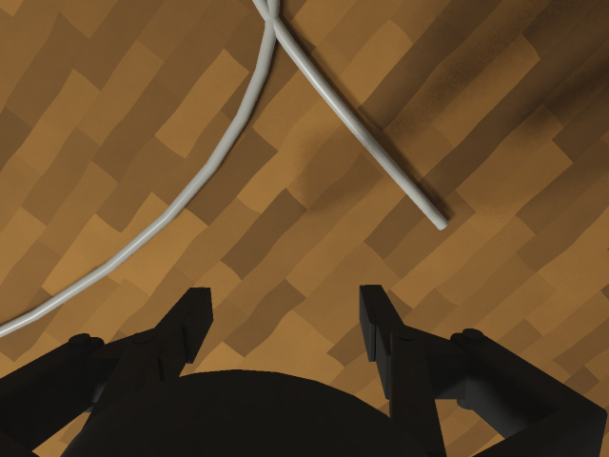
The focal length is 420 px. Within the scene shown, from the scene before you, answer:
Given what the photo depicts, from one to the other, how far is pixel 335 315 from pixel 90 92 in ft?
0.497

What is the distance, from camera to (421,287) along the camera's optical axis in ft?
0.667

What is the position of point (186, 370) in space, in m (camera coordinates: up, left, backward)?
(-0.075, 0.062, -0.220)

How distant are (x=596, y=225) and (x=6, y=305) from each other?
289 millimetres

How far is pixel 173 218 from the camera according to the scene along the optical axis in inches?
7.60

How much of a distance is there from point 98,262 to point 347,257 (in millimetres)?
121

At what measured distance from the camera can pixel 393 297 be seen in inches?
8.08

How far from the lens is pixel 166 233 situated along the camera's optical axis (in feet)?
0.652

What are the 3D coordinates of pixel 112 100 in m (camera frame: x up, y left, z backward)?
(0.056, 0.084, -0.182)

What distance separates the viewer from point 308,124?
18.3cm

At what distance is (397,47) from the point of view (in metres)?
0.174

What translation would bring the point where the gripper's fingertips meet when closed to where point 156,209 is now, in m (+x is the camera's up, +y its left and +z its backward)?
(0.033, 0.063, -0.062)

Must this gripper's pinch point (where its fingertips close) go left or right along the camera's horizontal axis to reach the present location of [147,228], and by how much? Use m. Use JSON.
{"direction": "left", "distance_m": 0.067}

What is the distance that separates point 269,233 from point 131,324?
0.284ft

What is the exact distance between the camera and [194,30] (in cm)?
17.4

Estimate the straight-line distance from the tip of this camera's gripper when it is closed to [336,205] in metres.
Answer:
0.071

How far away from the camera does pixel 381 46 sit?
0.570 ft

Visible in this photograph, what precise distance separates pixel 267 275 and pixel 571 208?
5.67 inches

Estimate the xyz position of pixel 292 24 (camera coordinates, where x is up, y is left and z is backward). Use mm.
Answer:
(84, 5, -172)

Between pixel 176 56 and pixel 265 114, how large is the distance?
1.74 inches

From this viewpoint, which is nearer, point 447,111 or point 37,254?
point 447,111

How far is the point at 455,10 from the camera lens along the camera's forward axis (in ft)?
0.555
